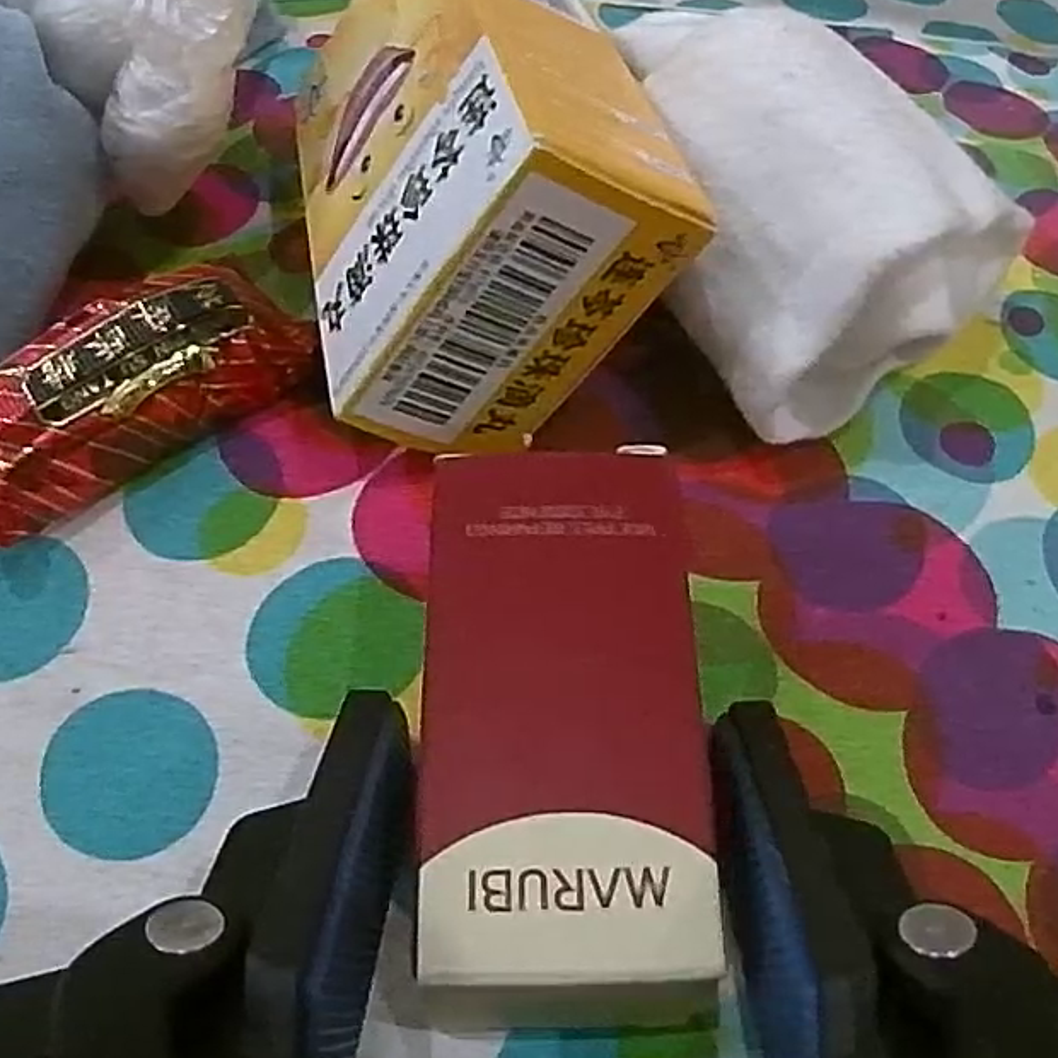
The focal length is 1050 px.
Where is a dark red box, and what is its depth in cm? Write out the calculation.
Location: (569, 722)
Opposite edges: (418, 739), (709, 739)
Size in the image = 709 - 418 = 291 px
True size ≈ 2.8 cm
Distance = focal length × true size / size in the image = 1050 × 2.8 / 291 = 10.1 cm
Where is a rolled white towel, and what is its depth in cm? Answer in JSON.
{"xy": [818, 209], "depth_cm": 13.8}
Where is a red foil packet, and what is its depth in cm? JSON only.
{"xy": [116, 389], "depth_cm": 14.4}
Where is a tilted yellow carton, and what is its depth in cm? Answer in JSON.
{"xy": [485, 195], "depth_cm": 12.2}
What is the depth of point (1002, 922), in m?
0.114
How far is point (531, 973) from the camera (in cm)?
8.6
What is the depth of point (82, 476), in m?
0.145
